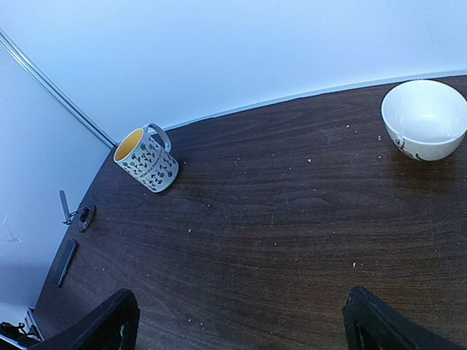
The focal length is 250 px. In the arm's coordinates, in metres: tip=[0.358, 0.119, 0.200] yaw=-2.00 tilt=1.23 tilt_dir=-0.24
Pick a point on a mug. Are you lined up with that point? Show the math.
Mug: pixel (148, 160)
Going straight down, the gripper lands at: (327, 333)
Gap right in the image ≈ -0.250 m
Gap up in the image ≈ 0.312 m
Image right, in the arm's axes = (cos(yaw), sin(yaw)) = (cos(-2.00), sin(-2.00)) = (-0.416, -0.909)
Image up, in the arm's axes = (-sin(yaw), cos(yaw)) = (0.909, -0.416)
Move = gap right × image right + gap up × image up = -0.250 × (-0.416, -0.909) + 0.312 × (0.909, -0.416) = (0.388, 0.097) m
New position = tip + move = (0.358, 0.119) + (0.388, 0.097) = (0.746, 0.216) m
Distance to move = √(0.388² + 0.097²) = 0.400 m
Lined up (within 0.02 m)? 0.400 ≥ 0.02, so no
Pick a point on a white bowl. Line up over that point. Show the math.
White bowl: pixel (424, 112)
Going straight down, the gripper lands at: (327, 333)
Gap right in the image ≈ 0.213 m
Gap up in the image ≈ 0.223 m
Image right, in the arm's axes = (cos(yaw), sin(yaw)) = (cos(-2.00), sin(-2.00)) = (-0.416, -0.909)
Image up, in the arm's axes = (-sin(yaw), cos(yaw)) = (0.909, -0.416)
Move = gap right × image right + gap up × image up = 0.213 × (-0.416, -0.909) + 0.223 × (0.909, -0.416) = (0.114, -0.286) m
New position = tip + move = (0.358, 0.119) + (0.114, -0.286) = (0.472, -0.167) m
Distance to move = √(0.114² + (-0.286)²) = 0.308 m
Lined up before moving (within 0.02 m)? 0.308 ≥ 0.02, so no
